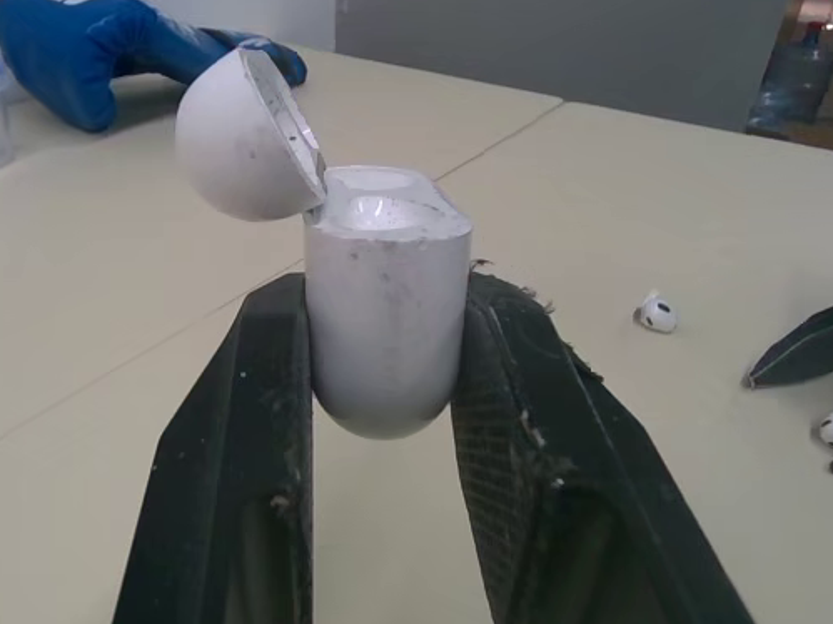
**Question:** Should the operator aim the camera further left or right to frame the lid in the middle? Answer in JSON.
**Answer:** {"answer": "left"}

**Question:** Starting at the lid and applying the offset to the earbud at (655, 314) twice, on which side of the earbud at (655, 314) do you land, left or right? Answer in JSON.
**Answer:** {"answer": "right"}

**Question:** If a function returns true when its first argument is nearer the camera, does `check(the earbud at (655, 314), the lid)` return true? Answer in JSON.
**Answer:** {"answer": "no"}

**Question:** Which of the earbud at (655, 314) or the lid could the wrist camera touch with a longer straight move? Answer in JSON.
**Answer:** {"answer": "the earbud"}

